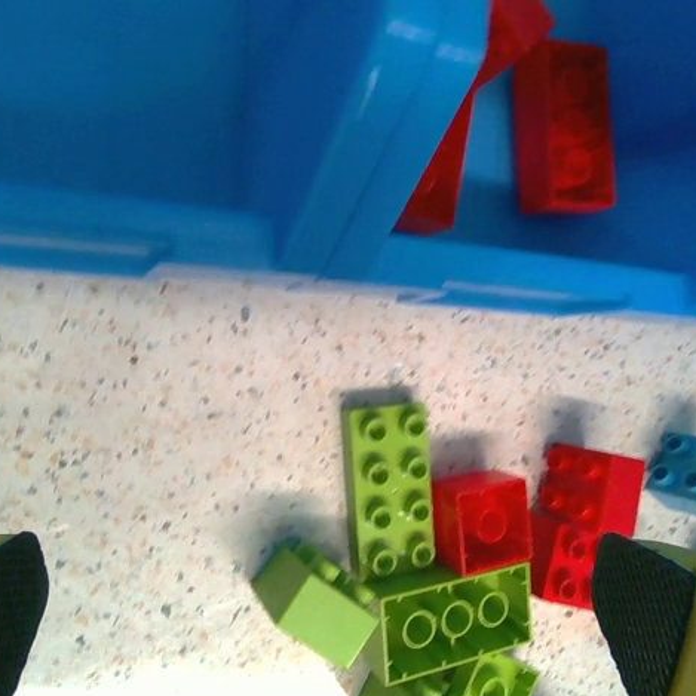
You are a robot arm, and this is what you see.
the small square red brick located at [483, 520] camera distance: 21.4 centimetres
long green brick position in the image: [386, 490]
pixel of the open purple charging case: not in frame
